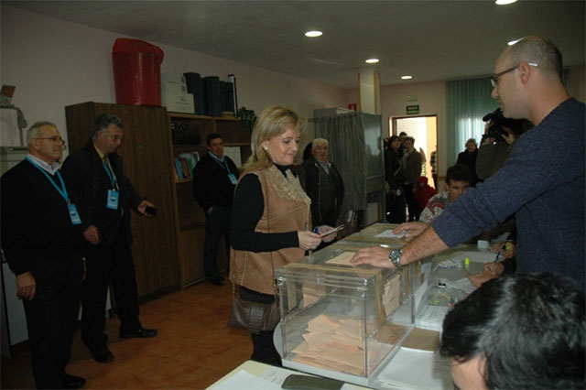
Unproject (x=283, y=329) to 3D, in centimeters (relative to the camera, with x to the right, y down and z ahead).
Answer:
(-3, 45, 138)

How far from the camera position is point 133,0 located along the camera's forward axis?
343 cm

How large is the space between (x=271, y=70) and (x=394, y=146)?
2.53 metres

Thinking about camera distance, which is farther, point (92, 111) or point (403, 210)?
point (403, 210)

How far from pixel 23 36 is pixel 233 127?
260 centimetres

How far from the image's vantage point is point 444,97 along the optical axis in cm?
914

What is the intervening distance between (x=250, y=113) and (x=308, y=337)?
4.57m

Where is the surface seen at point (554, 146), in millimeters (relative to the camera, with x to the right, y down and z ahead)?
(731, -137, 1160)

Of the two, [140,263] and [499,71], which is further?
[140,263]

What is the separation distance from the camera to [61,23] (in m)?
3.81

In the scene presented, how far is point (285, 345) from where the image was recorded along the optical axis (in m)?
1.38

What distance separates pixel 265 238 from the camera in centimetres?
174

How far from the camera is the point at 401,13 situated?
423 cm

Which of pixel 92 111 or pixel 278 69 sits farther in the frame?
pixel 278 69

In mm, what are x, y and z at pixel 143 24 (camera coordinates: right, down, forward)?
(-1474, -1681, 4082)

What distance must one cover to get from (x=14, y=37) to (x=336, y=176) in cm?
351

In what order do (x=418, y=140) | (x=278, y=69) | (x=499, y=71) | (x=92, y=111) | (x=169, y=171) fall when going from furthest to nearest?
(x=418, y=140)
(x=278, y=69)
(x=169, y=171)
(x=92, y=111)
(x=499, y=71)

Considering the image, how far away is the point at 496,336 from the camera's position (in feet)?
1.98

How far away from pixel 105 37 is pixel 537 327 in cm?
463

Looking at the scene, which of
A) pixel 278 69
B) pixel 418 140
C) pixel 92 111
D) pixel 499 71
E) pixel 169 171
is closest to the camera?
pixel 499 71

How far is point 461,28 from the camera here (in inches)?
195

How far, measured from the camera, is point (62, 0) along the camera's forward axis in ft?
10.9

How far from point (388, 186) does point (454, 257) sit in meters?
4.94
